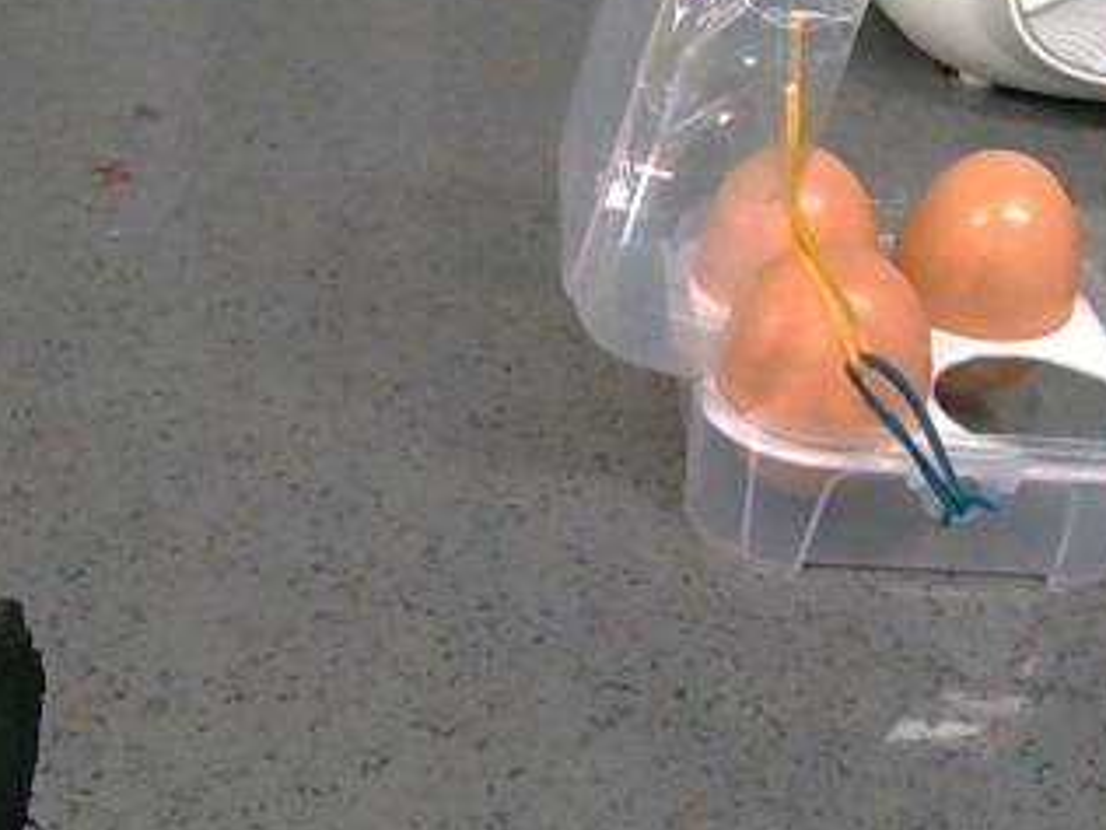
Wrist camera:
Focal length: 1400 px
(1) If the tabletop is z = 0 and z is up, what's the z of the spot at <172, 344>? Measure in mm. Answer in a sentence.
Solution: Its height is 0 mm.
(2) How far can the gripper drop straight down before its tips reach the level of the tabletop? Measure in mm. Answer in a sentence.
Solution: The tips are 110 mm up.
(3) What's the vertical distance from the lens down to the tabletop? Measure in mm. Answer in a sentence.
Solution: It's 181 mm up.
